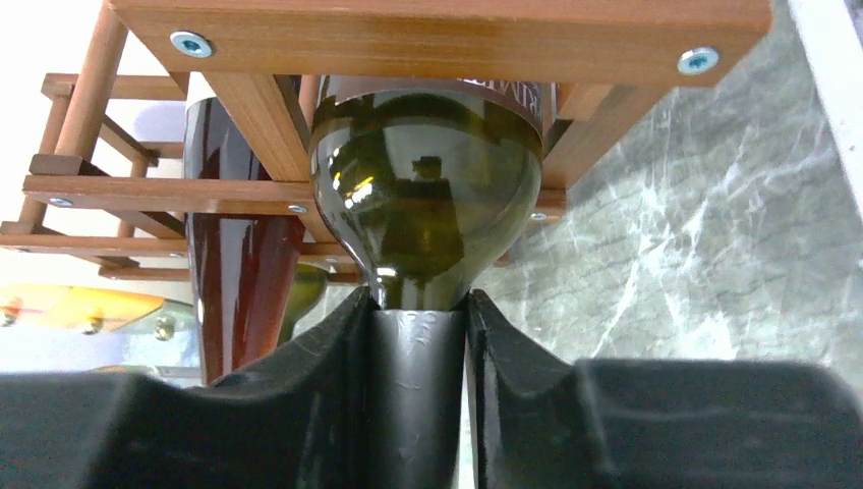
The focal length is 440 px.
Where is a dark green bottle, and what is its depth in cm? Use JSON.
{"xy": [426, 145], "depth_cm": 10.8}
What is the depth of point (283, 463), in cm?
6.1
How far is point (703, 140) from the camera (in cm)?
23.0
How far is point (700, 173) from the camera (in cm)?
22.7
